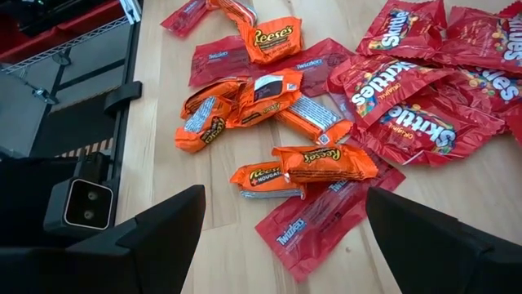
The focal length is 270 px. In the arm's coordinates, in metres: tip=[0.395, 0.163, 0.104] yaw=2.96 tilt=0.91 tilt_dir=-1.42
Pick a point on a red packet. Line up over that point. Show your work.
Red packet: pixel (403, 35)
Going straight down, the gripper lands at: (329, 234)
Error right in the picture ≈ 0.082 m
Error up in the picture ≈ 0.161 m
Picture right, in the arm's axes = (cos(yaw), sin(yaw)) = (cos(2.96), sin(2.96)) = (-0.984, 0.181)
Picture up, in the arm's axes = (-sin(yaw), cos(yaw)) = (-0.181, -0.984)
Move = error right * picture right + error up * picture up = 0.082 * (-0.984, 0.181) + 0.161 * (-0.181, -0.984) = (-0.110, -0.144) m
Target = tip + move = (0.395, 0.163) + (-0.110, -0.144) = (0.285, 0.019) m
Distance to move = sqrt((-0.110)^2 + (-0.144)^2) = 0.181 m
Lined up to begin with (within 0.02 m)? 0.181 >= 0.02, so no
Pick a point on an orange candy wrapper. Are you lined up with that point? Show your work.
Orange candy wrapper: pixel (334, 162)
Going straight down, the gripper lands at: (329, 234)
Error right in the picture ≈ 0.012 m
Error up in the picture ≈ 0.048 m
Picture right, in the arm's axes = (cos(yaw), sin(yaw)) = (cos(2.96), sin(2.96)) = (-0.984, 0.181)
Picture up, in the arm's axes = (-sin(yaw), cos(yaw)) = (-0.181, -0.984)
Move = error right * picture right + error up * picture up = 0.012 * (-0.984, 0.181) + 0.048 * (-0.181, -0.984) = (-0.020, -0.045) m
Target = tip + move = (0.395, 0.163) + (-0.020, -0.045) = (0.375, 0.118) m
Distance to move = sqrt((-0.020)^2 + (-0.045)^2) = 0.049 m
Lined up (within 0.02 m)? 0.049 >= 0.02, so no
